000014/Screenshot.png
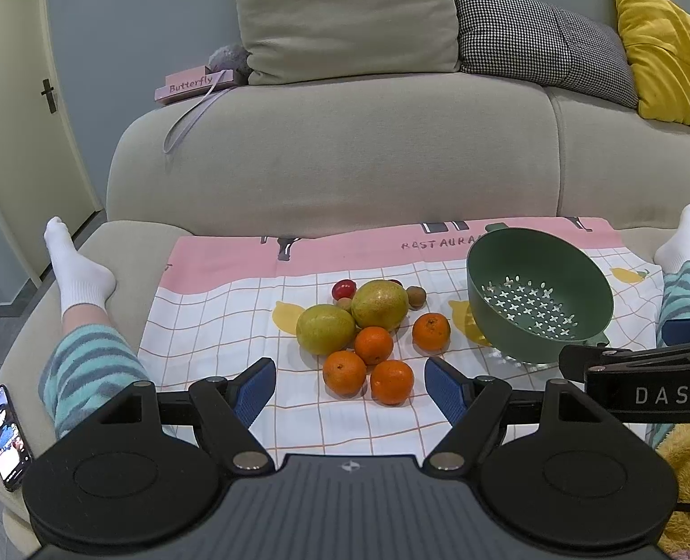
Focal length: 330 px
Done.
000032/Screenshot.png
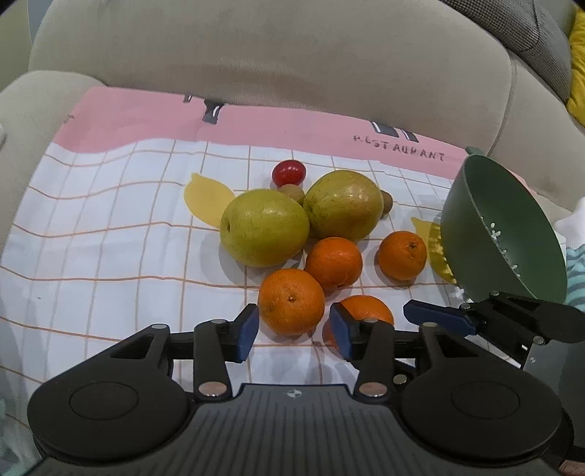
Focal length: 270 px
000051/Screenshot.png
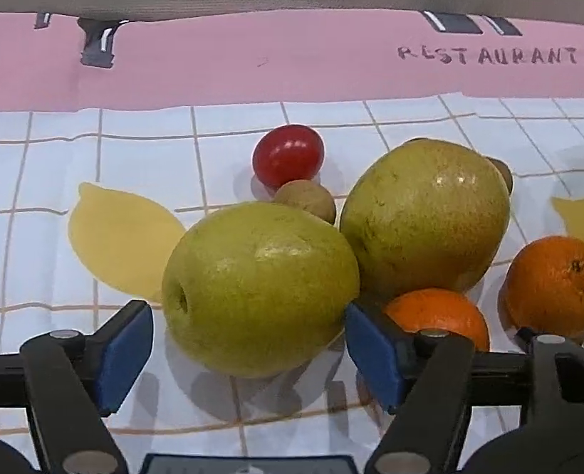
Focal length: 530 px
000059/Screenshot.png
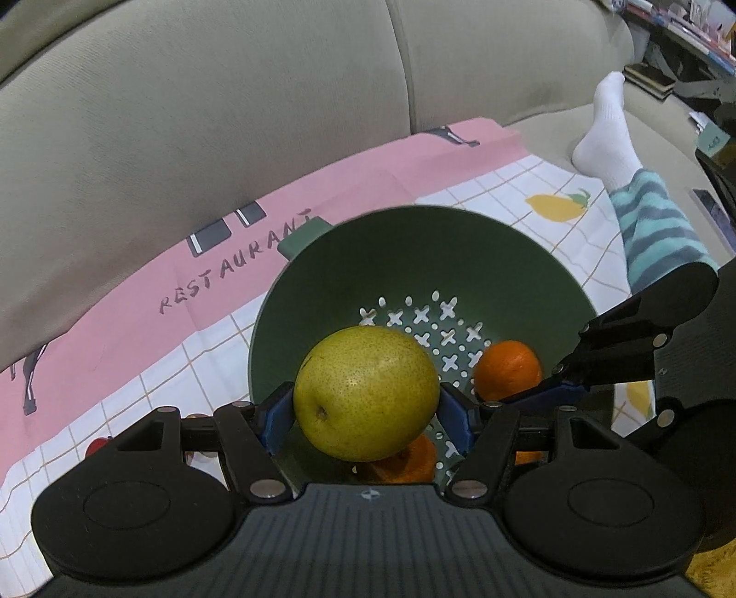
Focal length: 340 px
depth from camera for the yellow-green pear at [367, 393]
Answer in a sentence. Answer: The camera is 11.2 centimetres from the yellow-green pear at [367, 393].
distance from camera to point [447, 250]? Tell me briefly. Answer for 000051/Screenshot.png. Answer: Roughly 18.0 centimetres from the viewpoint.
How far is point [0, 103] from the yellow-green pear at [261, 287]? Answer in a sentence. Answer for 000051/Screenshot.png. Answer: The distance is about 20.1 centimetres.
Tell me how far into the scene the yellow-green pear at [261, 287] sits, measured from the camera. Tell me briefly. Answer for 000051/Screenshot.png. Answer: 15.4 centimetres, roughly.
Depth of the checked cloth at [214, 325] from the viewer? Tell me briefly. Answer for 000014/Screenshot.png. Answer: 44.9 centimetres, roughly.
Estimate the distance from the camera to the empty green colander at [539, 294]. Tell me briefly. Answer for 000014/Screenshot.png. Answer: About 42.7 centimetres from the camera.
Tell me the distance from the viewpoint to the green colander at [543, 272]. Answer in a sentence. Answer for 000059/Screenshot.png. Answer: The green colander at [543, 272] sits about 20.0 centimetres away.
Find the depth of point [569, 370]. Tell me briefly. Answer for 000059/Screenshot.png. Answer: Somewhere near 14.9 centimetres.
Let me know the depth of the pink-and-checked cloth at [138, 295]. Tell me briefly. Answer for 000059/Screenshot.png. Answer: Maybe 27.7 centimetres.
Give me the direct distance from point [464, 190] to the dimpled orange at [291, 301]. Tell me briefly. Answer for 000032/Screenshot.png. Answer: Somewhere around 17.9 centimetres.
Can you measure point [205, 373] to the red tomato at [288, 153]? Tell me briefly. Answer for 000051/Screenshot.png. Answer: Roughly 10.0 centimetres.
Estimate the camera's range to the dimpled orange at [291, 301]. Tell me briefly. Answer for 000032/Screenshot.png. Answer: Approximately 17.1 centimetres.
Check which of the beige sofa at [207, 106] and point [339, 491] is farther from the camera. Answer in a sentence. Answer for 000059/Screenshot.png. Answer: The beige sofa at [207, 106] is further away.
